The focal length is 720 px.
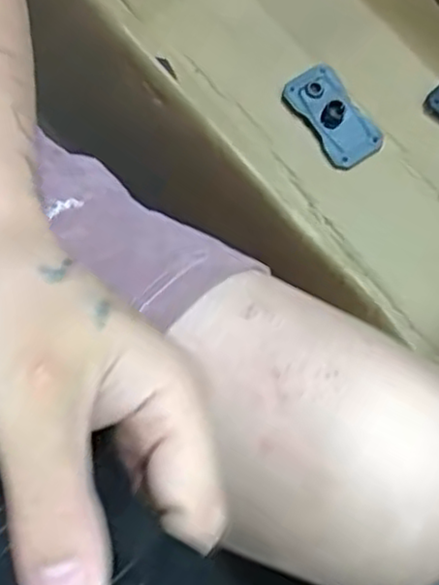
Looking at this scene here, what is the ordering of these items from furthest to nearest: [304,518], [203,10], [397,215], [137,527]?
1. [203,10]
2. [397,215]
3. [304,518]
4. [137,527]

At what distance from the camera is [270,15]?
2.522 feet

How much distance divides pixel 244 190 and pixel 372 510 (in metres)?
0.254

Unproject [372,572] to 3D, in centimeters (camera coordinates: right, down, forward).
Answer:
(5.6, 10.2, 27.4)

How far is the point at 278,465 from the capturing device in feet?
0.927

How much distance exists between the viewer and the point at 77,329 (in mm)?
202

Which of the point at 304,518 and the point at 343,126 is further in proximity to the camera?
the point at 343,126

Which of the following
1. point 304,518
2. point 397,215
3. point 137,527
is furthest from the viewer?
point 397,215

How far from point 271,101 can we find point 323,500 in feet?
1.784

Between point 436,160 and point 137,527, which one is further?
point 436,160

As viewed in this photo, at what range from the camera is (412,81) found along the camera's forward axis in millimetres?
755

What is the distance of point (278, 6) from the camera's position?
30.43 inches

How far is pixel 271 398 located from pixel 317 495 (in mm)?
39

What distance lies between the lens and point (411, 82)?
75.4 centimetres

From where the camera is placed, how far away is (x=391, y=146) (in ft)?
2.411

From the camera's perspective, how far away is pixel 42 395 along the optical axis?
0.632 ft

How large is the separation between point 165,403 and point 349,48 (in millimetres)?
640

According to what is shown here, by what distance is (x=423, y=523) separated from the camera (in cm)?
27.3

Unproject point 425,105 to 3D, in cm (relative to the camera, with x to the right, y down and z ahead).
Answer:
(22.1, -20.1, 75.3)

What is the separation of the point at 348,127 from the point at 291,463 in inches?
20.37

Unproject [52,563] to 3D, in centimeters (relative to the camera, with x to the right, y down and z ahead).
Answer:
(-4.1, 6.6, 18.4)

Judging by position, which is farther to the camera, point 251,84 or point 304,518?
point 251,84

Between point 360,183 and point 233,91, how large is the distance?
0.168 metres
